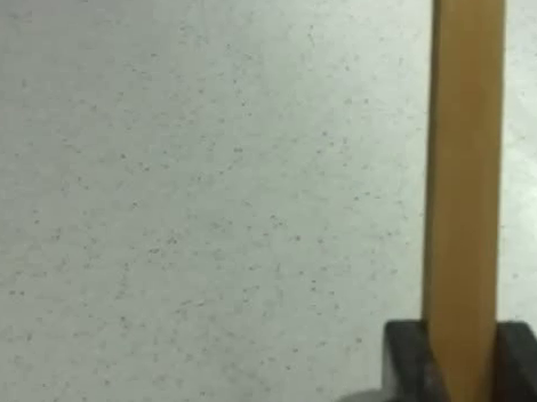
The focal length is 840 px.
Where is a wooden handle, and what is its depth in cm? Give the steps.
Position in the image: (465, 88)
Edge pixels: (427, 179), (498, 181)
Apparent span = √((498 − 427)² + (181 − 179)²) = 71 px
Physical span ≈ 1.3 cm
Depth = focal length × physical span ÷ apparent span = 840 × 1.3 ÷ 71 = 15.4 cm
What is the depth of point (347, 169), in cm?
36.0
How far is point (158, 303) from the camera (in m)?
0.35
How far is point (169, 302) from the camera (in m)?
0.35
